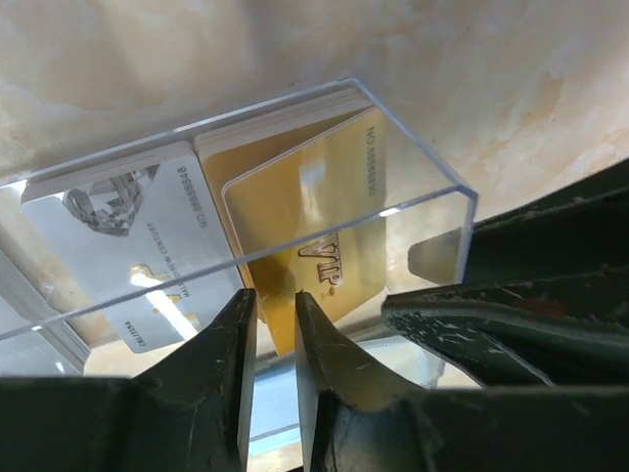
- How far in front of the end effector tip, along its axis, is the gold card at <318, 186>? Report lengths in cm. No need to be exact. Leave out the unit.
= 2
